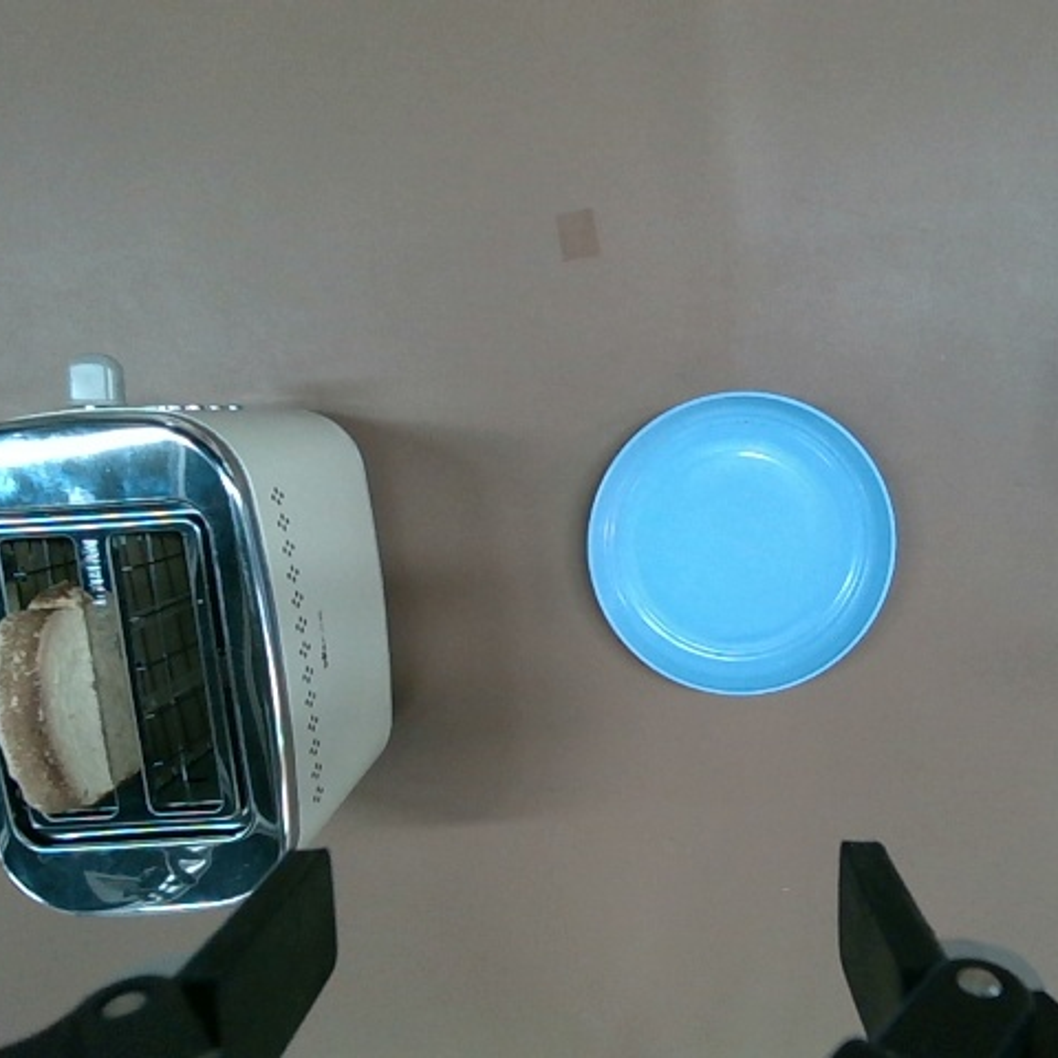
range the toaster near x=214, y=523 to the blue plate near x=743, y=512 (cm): 31.5
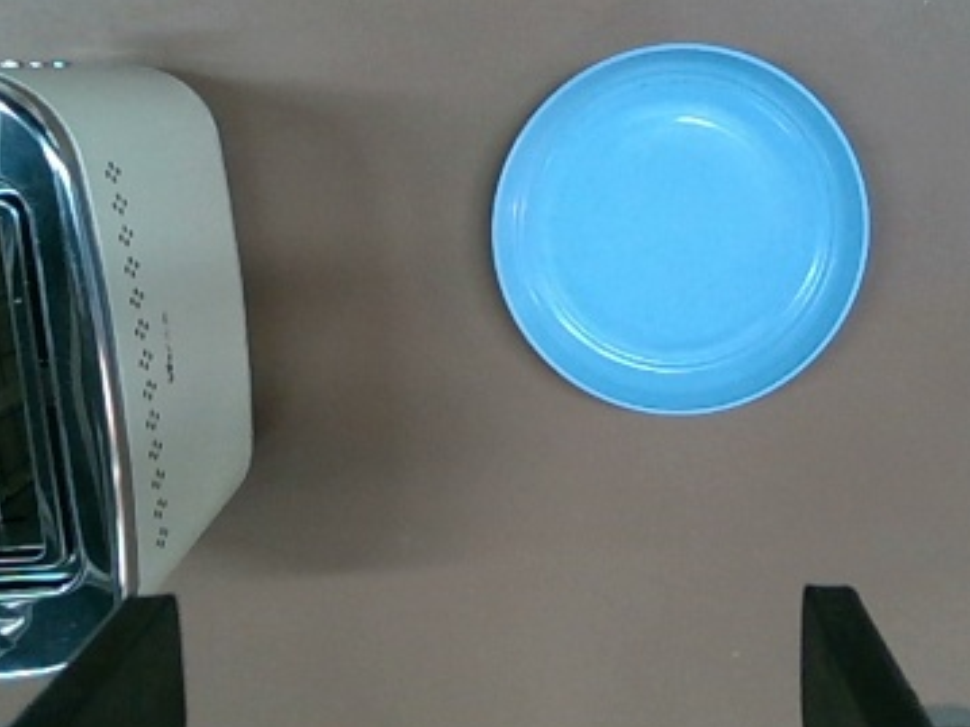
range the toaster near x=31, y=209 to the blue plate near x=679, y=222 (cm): 31.7
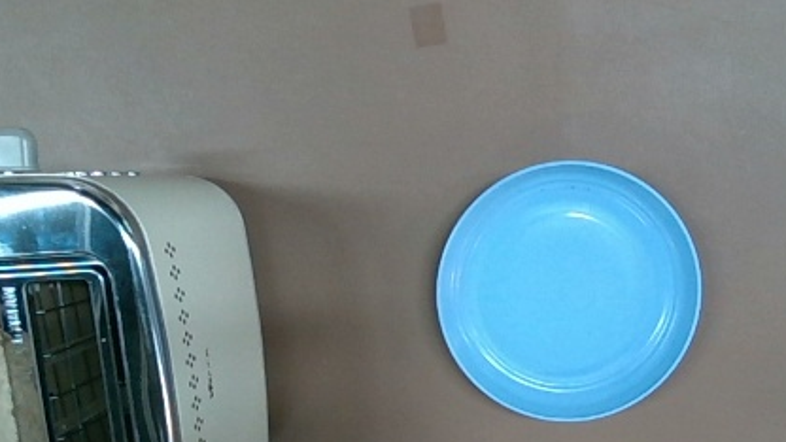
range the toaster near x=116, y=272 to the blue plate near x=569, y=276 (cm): 31.5
